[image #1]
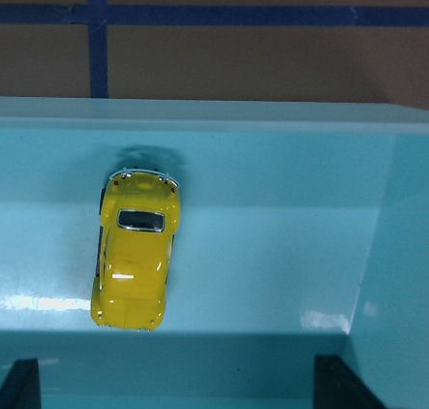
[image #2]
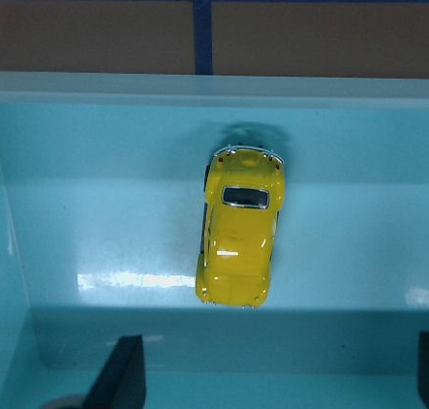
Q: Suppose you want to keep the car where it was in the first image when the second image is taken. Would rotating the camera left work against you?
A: yes
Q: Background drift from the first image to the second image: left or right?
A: right
